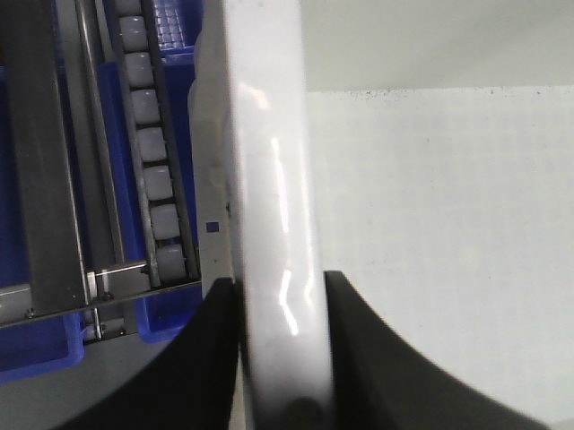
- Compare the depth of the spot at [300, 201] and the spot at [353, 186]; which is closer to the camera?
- The spot at [300, 201], by the look of it.
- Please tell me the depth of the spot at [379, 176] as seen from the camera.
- Looks like 32.2 centimetres.
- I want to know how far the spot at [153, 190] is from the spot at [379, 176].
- roughly 19.0 centimetres
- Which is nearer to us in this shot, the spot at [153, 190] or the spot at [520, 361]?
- The nearer one is the spot at [520, 361].
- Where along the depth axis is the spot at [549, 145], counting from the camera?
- 35.3 centimetres from the camera.
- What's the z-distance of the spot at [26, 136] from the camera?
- I'd estimate 35.4 centimetres.
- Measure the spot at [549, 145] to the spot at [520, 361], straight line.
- Straight line: 16.7 centimetres.
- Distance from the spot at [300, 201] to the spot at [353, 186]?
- Around 23.2 centimetres, point to point.
